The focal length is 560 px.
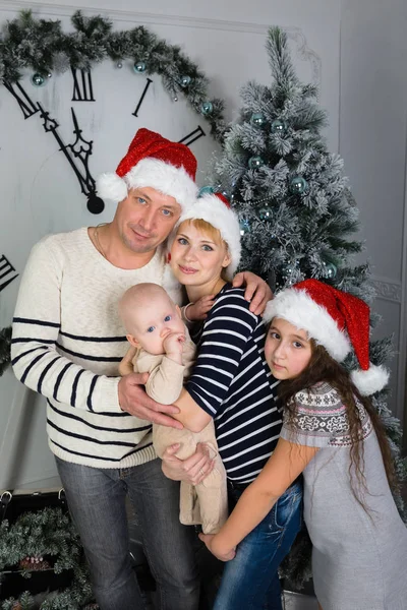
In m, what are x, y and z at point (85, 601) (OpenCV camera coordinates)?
(-0.44, 1.12, 2.09)

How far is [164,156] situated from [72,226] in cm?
123

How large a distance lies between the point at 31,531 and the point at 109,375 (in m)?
1.00

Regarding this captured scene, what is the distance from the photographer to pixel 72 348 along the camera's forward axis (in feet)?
5.17

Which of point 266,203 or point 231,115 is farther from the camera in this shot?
point 231,115

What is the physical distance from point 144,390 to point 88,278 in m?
0.38

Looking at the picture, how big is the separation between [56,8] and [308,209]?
1.58 m

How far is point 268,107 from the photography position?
1.77m

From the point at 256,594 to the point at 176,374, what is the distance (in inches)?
26.7

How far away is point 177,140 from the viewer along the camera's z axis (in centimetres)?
274

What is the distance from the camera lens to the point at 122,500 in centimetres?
170

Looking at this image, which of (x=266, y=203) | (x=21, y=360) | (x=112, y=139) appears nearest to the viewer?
(x=21, y=360)

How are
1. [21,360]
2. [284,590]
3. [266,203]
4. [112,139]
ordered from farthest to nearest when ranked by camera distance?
[112,139] > [284,590] > [266,203] > [21,360]

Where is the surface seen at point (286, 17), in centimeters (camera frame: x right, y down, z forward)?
(41, -143, 276)

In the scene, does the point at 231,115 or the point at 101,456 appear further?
the point at 231,115

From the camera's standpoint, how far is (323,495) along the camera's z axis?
4.61ft

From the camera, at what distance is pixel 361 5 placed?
8.97 feet

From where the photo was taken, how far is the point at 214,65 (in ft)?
8.79

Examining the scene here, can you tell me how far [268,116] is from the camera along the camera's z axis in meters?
1.77

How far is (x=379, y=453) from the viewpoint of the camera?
144 centimetres

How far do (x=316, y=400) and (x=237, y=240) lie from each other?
0.50 meters

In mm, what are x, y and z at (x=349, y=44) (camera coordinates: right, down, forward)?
(741, -1325, 2820)

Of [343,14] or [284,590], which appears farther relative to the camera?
[343,14]
